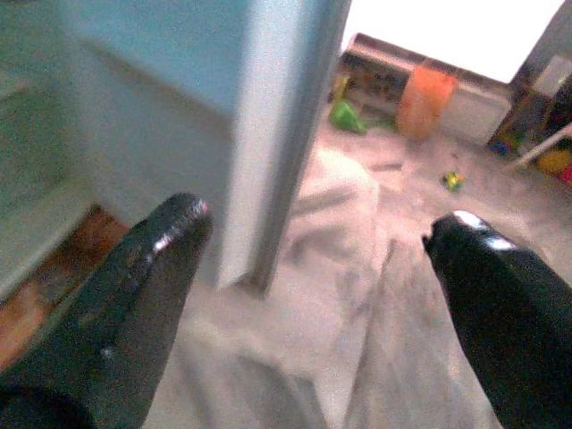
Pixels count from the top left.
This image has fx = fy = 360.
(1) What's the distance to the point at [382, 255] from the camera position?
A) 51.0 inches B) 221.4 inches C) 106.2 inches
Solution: A
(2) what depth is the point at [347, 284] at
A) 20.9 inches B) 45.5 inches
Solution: B
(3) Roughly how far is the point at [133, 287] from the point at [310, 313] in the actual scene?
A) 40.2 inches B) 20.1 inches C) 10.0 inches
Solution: A
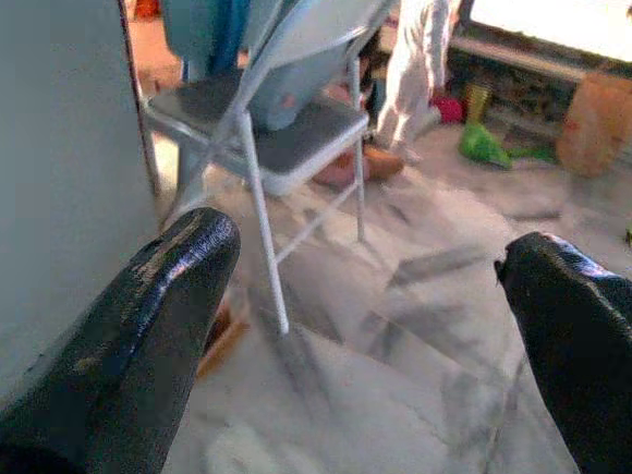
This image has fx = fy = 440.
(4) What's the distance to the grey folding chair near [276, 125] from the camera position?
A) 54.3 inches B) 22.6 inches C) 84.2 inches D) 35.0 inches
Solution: D
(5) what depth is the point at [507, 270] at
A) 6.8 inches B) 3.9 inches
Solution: B
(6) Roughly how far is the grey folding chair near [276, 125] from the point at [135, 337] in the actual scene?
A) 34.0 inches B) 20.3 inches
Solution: A
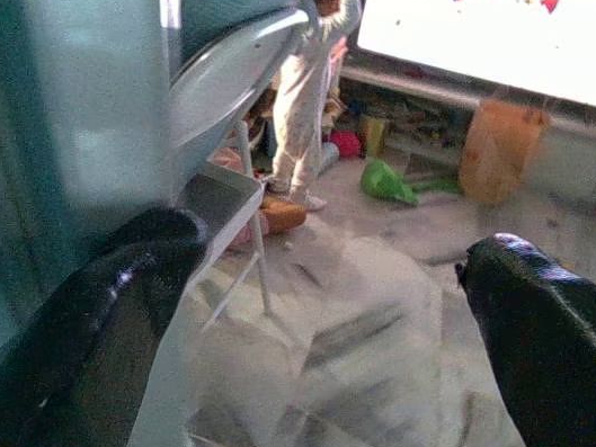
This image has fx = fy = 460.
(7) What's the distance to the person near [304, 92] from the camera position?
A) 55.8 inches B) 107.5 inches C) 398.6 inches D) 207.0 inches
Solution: A
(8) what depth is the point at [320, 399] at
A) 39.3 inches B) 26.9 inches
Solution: A
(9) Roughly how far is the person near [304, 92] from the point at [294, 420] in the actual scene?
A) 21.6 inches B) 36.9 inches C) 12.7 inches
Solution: B
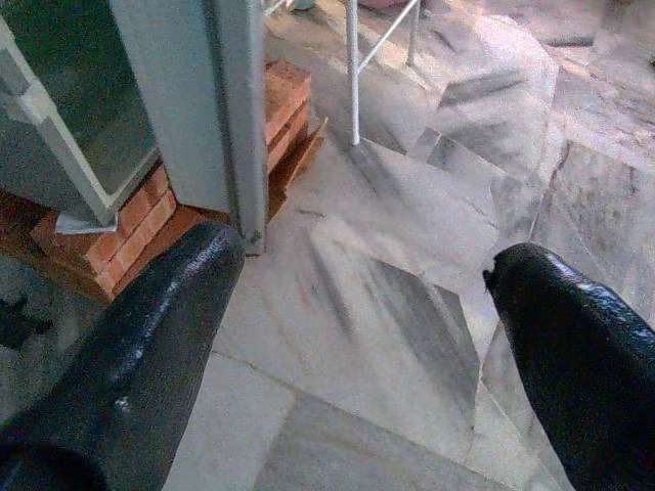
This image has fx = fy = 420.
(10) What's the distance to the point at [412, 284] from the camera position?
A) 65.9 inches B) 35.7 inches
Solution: B
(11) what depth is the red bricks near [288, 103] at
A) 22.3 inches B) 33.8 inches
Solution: B
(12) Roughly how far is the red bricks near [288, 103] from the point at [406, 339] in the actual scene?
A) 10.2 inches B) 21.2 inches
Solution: B
